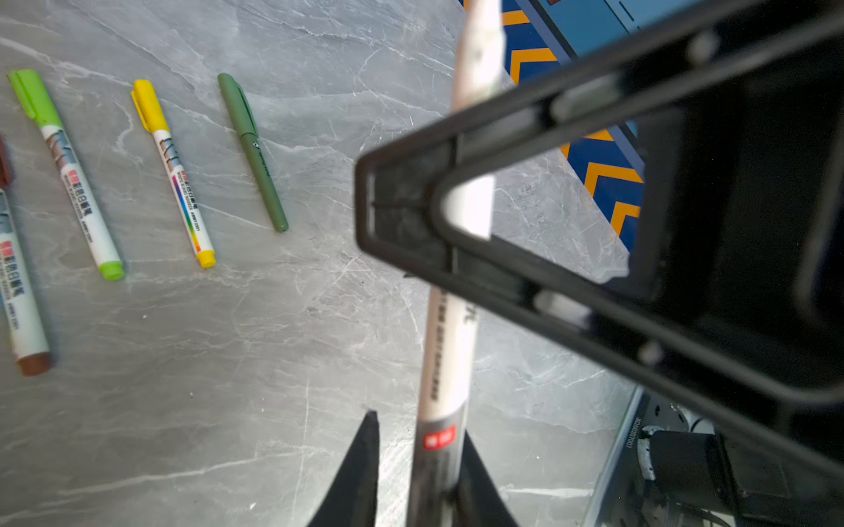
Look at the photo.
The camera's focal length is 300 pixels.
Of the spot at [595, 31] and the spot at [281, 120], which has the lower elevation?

It's the spot at [281, 120].

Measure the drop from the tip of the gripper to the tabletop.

The drop is 5.1 inches.

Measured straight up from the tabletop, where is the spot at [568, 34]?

Its height is 3.2 inches.

